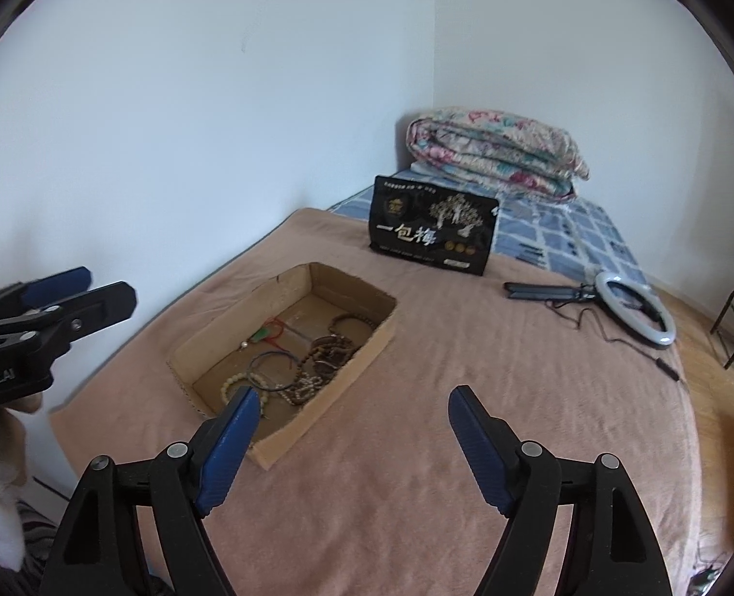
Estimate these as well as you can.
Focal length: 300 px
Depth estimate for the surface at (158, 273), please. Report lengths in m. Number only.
0.42

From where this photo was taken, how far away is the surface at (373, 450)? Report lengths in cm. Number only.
28

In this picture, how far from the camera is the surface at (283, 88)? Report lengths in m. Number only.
0.51

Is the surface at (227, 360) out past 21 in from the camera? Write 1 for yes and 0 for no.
0

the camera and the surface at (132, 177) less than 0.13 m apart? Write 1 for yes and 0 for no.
0

